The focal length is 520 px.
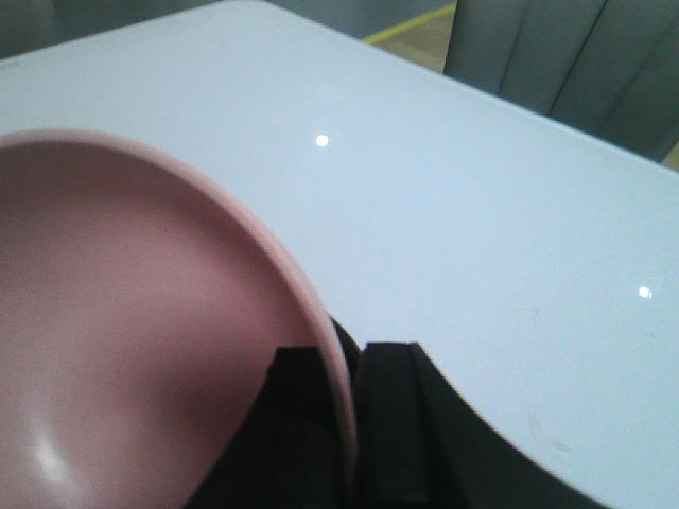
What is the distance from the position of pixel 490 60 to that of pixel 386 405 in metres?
1.09

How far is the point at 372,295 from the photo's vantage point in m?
0.40

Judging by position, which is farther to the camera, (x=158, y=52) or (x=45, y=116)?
(x=158, y=52)

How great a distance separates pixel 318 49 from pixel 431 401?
68.6 centimetres

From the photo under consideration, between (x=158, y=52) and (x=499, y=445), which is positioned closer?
(x=499, y=445)

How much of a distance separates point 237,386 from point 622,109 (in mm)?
1015

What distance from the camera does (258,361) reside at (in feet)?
0.49

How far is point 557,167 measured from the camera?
1.835 ft

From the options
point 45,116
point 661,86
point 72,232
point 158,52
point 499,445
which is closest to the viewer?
point 499,445

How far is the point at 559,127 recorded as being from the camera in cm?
62.1

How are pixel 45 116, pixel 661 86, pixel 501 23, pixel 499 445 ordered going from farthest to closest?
1. pixel 501 23
2. pixel 661 86
3. pixel 45 116
4. pixel 499 445

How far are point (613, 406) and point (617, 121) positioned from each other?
2.539 feet

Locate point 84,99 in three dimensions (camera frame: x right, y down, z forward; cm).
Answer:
(-26.6, -15.1, 55.6)

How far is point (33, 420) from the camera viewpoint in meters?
0.16

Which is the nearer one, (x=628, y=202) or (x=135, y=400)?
(x=135, y=400)

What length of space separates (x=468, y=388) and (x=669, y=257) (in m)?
0.26

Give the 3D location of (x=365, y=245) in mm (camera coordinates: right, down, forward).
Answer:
(25, 3, 440)

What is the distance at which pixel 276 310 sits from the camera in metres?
0.15

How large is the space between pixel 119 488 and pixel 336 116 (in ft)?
1.60

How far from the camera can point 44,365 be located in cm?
15.8

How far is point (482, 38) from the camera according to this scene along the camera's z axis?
1022mm

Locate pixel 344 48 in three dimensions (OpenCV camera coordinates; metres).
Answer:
(0.011, -0.267, 0.722)

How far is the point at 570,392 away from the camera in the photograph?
1.170 feet
